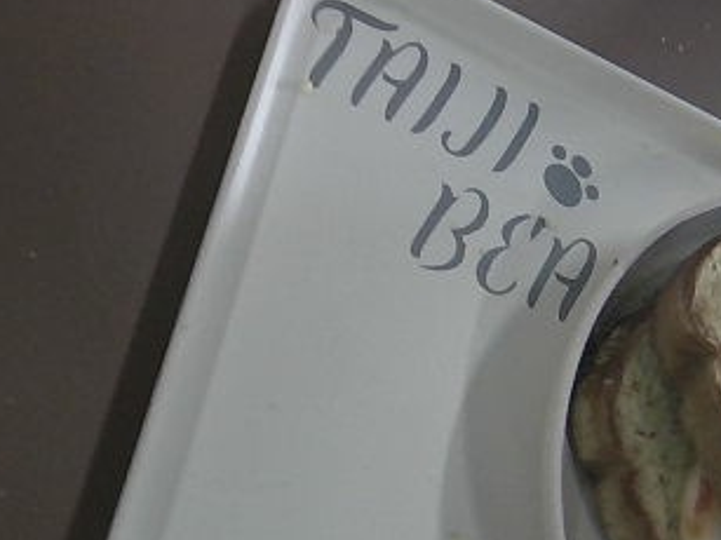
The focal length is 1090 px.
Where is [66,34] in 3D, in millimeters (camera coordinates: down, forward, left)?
(-65, 292, 80)

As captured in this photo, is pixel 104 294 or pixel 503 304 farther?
pixel 503 304

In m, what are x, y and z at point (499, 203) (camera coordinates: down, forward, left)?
(-0.021, 0.340, -0.042)

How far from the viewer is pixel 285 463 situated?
0.290 metres

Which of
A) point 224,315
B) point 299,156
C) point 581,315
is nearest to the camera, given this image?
point 224,315

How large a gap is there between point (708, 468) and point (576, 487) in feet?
0.126

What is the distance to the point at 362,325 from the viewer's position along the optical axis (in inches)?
12.19

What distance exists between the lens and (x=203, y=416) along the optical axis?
11.17 inches

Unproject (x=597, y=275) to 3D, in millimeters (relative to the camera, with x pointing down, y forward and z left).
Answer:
(2, 349, -74)

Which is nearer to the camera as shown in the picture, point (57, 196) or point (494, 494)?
point (57, 196)

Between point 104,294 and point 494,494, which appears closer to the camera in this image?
point 104,294

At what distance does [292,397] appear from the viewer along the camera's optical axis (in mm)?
296

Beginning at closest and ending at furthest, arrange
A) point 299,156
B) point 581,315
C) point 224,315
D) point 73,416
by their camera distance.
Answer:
point 73,416, point 224,315, point 299,156, point 581,315

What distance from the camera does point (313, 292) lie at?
1.002 feet

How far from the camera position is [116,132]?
29.2 cm

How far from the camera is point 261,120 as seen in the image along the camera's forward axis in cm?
30.9

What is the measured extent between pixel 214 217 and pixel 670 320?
0.422 feet

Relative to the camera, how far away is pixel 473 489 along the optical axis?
31.3 centimetres

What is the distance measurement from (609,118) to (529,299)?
0.240 feet

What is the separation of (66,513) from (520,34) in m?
0.202

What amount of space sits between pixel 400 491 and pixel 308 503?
0.027 metres

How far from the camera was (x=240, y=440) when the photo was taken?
28.7 centimetres
